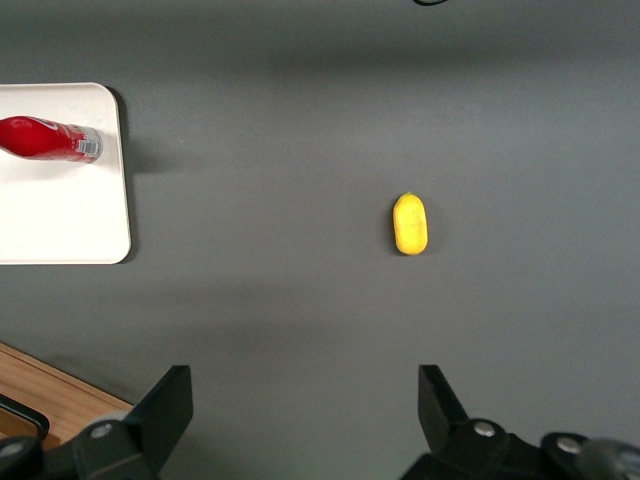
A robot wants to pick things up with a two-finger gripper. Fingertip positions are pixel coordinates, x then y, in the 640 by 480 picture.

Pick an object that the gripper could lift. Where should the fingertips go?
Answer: [[385, 226], [429, 219]]

